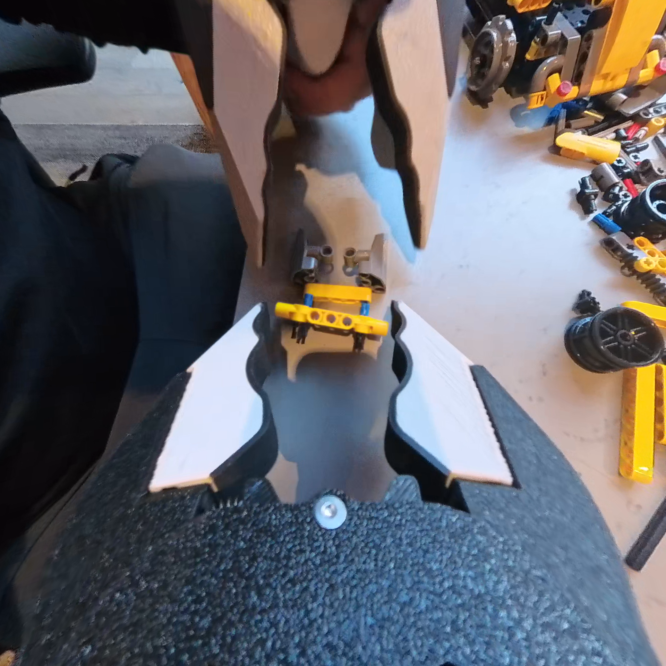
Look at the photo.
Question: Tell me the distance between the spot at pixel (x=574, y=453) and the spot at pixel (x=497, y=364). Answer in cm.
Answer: 5.3 cm.

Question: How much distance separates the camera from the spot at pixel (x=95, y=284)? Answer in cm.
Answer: 22.4 cm.

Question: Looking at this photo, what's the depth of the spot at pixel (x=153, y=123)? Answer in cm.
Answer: 116.5 cm.

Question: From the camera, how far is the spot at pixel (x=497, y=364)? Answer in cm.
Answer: 15.2 cm.

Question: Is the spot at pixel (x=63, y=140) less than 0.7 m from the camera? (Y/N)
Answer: N.

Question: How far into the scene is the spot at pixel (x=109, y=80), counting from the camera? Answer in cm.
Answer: 125.2 cm.

